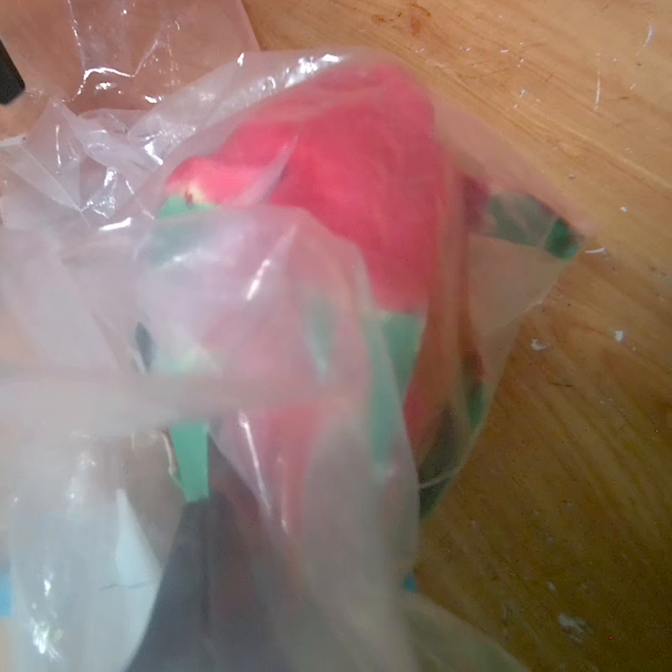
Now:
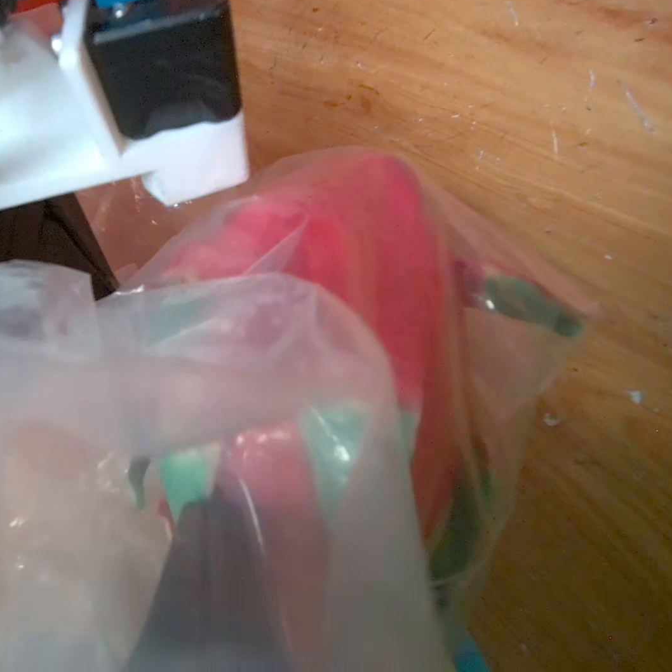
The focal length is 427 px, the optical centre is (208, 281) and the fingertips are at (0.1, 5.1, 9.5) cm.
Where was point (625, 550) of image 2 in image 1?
[579, 458]
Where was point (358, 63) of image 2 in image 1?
out of view
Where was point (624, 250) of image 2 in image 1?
[640, 205]
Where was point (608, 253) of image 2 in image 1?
[624, 205]
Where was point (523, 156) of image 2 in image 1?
[563, 101]
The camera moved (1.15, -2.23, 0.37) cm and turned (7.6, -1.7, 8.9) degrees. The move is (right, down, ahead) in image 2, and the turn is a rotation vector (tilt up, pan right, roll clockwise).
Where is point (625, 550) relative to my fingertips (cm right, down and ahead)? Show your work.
Match in image 1: (579, 458)
Lens distortion: small
With the camera's turn undone = (579, 458) rotated by (-7.6, 1.7, -8.9) degrees = (655, 467)
Disparity in y = 467 - 550 = -83 px
Pixels from centre = 467 - 281 = 186 px
Depth = (focal length * move down - pixels from centre * move ahead) / disparity = (427 * (-2.23) - 186 * 0.37) / (-83) = (-952.21 - 68.82) / (-83) = -1021.03 / (-83) = 12.3 cm
Right of the camera ≈ 12.1 cm
Down from the camera ≈ 7.2 cm
Offset = (right, down, depth) - fingertips = (12.1, 7.2, 12.3) - (0.1, 5.1, 9.5) = (12.0, 2.1, 2.8) cm
Would the fingertips close on that exact spot? no
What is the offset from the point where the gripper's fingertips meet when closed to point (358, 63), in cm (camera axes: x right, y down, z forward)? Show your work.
Match in image 1: out of view, so can't triangulate
Depth ≈ 26.5 cm
Right of the camera ≈ 9.3 cm
Down from the camera ≈ -12.6 cm
Offset = (right, down, depth) - fingertips = (9.3, -12.6, 26.5) - (0.1, 5.1, 9.5) = (9.2, -17.7, 17.0) cm
Would the fingertips close on that exact spot? no
